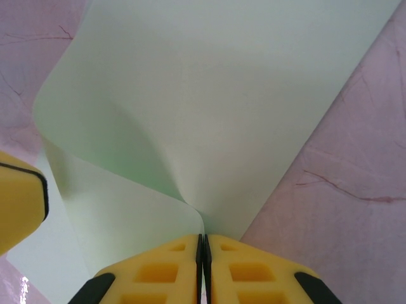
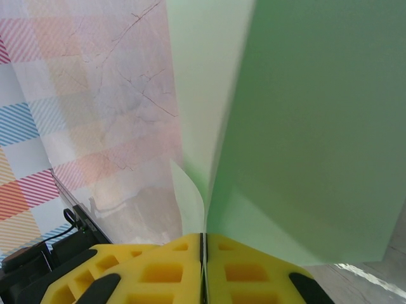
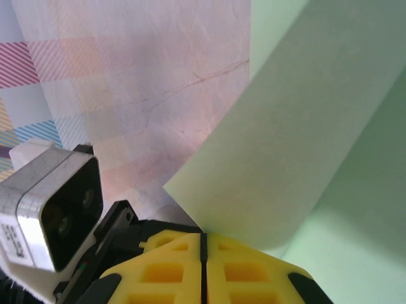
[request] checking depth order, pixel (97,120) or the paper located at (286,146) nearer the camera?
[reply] the paper located at (286,146)
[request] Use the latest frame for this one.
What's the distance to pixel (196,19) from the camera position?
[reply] 11.2 centimeters
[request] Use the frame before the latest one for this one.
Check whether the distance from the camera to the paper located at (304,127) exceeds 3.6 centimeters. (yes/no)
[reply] yes
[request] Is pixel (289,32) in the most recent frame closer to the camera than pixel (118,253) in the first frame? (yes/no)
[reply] yes
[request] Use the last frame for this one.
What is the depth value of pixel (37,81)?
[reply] 55.3 centimeters
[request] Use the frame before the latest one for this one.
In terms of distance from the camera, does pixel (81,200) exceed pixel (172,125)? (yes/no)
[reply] yes
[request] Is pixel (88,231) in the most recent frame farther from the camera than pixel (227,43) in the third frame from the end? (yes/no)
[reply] yes
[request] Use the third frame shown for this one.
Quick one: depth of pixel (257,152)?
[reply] 8.7 centimeters
